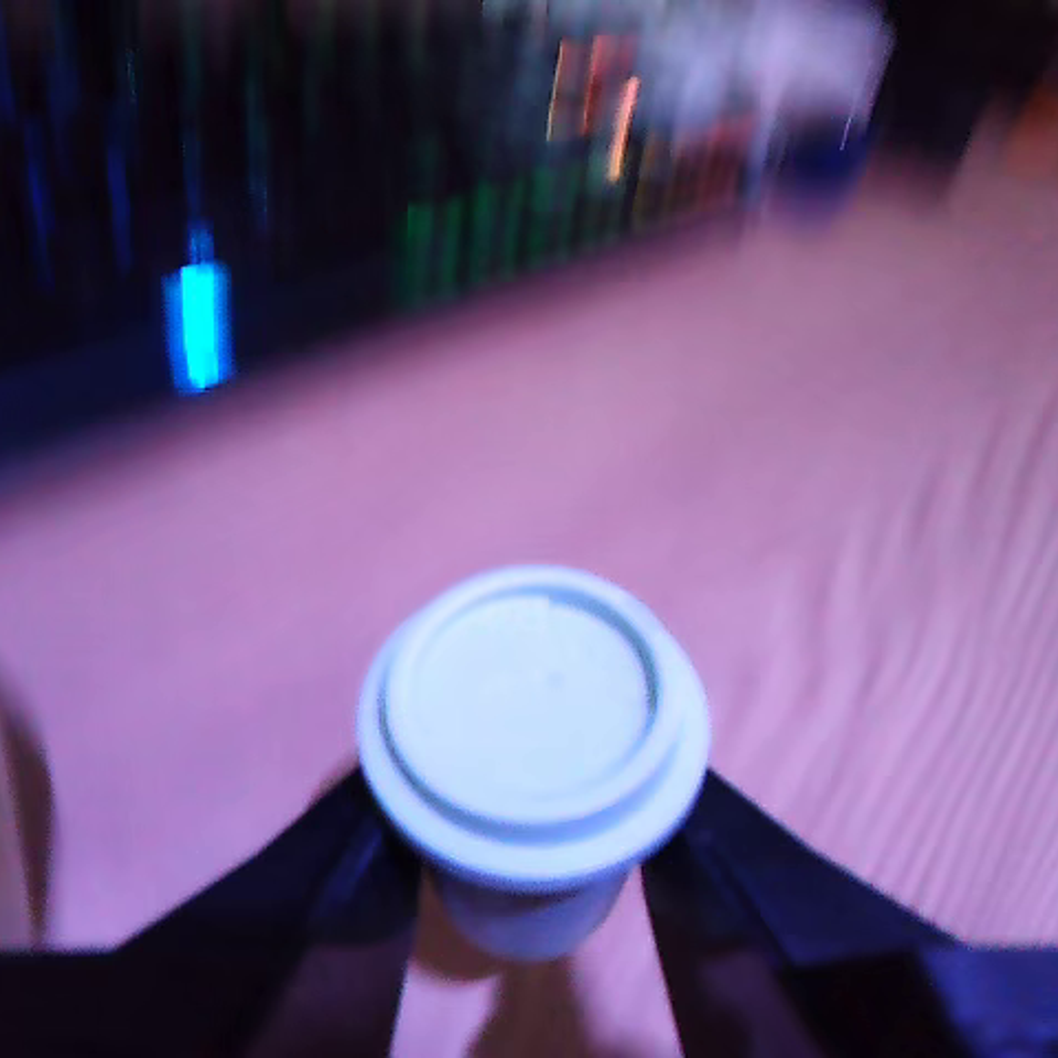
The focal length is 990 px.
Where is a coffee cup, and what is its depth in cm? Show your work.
Location: (534, 732)
Endpoints: (430, 602), (631, 870)
Size in the image = √((631 - 430)² + (870 - 602)²) = 335 px
Real size ≈ 3.4 cm
Distance = focal length × real size / size in the image = 990 × 3.4 / 335 = 10.0 cm
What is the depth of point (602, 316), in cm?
29.4
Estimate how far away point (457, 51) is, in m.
0.31
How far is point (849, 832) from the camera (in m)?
0.18
